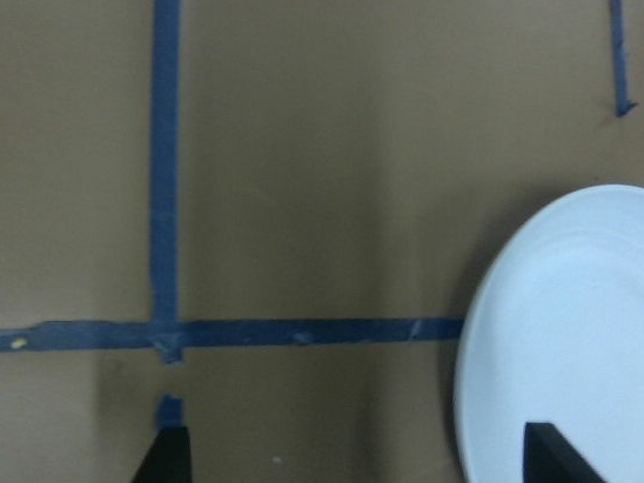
Looking at the spot at x=559, y=453 and the spot at x=261, y=235, what sits nearer the lens is the spot at x=559, y=453.
The range from the camera to the spot at x=173, y=460 is one hundred twenty-nine millimetres.
The camera sees the spot at x=569, y=42 at a depth of two hundred fifty-three millimetres.
Between the spot at x=261, y=235 and the spot at x=414, y=200, the distance is sixty-six millimetres.
Relative to the camera, the spot at x=604, y=457 is deeper than the spot at x=200, y=245 by forty-eight millimetres.
The distance from the spot at x=200, y=245 to the spot at x=173, y=460 is ninety-one millimetres.
The z-distance from the camera to the spot at x=414, y=200 is two hundred twenty-nine millimetres.
distance from the spot at x=569, y=42 to the spot at x=559, y=453 is roughly one hundred ninety-seven millimetres
